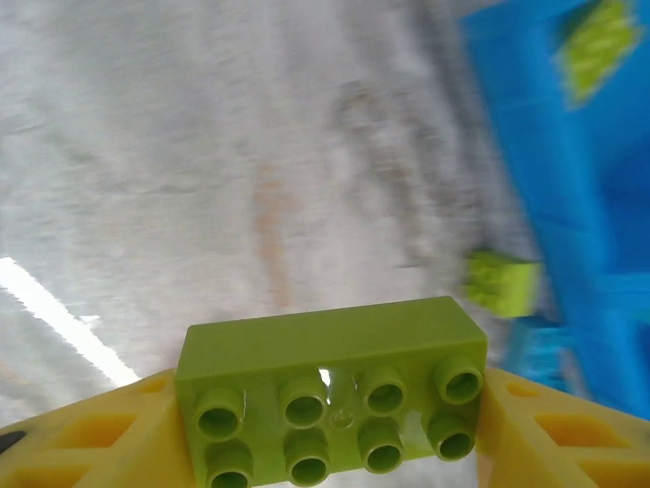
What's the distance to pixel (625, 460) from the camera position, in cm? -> 5.6 cm
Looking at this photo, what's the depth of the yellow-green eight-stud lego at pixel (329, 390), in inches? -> 3.1 in
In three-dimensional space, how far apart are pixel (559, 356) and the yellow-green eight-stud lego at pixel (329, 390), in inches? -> 9.7 in
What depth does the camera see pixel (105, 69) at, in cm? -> 14.9 cm
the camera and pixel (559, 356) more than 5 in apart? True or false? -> true
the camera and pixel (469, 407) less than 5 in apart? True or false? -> true
